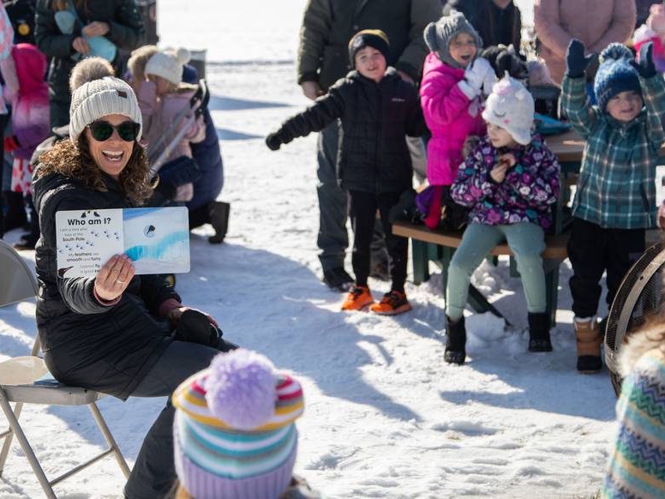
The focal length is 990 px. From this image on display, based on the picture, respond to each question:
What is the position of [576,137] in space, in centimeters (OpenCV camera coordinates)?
(151, -69, 615)

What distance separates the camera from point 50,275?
11.0ft

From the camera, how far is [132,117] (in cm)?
356

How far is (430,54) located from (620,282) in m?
1.75

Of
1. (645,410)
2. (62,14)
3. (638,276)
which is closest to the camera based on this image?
(645,410)

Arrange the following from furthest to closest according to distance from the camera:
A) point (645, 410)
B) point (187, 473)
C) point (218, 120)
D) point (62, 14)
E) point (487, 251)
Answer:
point (218, 120) > point (62, 14) > point (487, 251) > point (645, 410) > point (187, 473)

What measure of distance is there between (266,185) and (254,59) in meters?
13.4

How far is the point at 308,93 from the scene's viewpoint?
22.1 feet

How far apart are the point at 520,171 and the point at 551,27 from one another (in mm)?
2430

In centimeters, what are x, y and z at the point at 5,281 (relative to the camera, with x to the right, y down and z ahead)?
(-127, 12, 385)

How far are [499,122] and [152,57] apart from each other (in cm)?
264

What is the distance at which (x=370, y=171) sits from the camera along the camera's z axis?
19.5 ft

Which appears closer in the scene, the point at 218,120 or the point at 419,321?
the point at 419,321

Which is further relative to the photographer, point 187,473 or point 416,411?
point 416,411

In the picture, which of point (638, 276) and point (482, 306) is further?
point (482, 306)

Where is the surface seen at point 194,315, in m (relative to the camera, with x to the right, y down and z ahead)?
(-0.48, 0.23, 3.44)

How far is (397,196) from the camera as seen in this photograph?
19.7ft

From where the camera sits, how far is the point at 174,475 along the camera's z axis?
3177 mm

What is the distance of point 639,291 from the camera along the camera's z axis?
412cm

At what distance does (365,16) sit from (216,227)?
2.03 meters

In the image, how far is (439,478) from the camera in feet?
12.8

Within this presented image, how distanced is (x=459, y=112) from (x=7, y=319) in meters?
2.93

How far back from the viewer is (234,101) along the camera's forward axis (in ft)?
52.6
